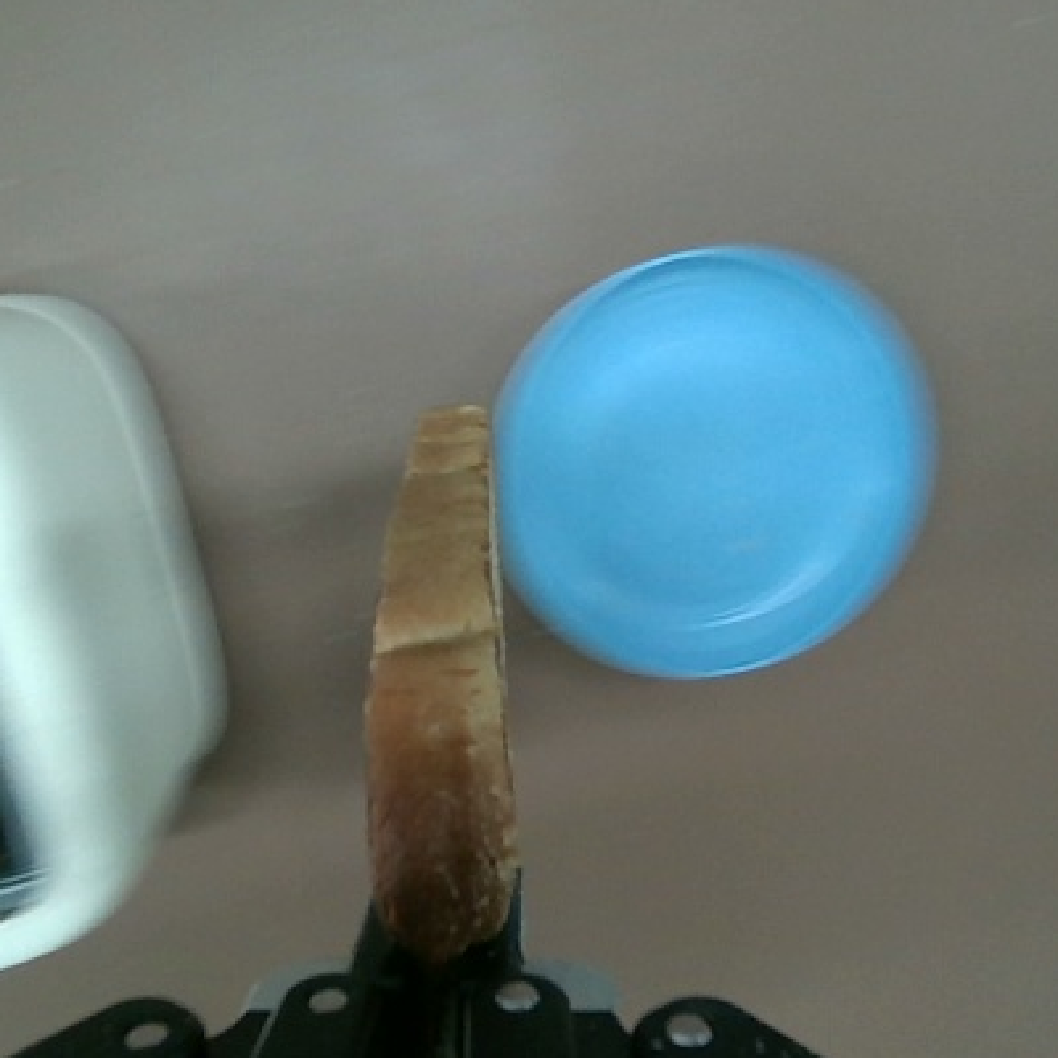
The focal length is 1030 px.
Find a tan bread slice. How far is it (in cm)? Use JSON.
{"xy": [443, 702], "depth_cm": 12.6}
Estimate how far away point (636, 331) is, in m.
0.465
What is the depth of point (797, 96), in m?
0.459
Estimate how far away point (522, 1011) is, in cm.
11.4
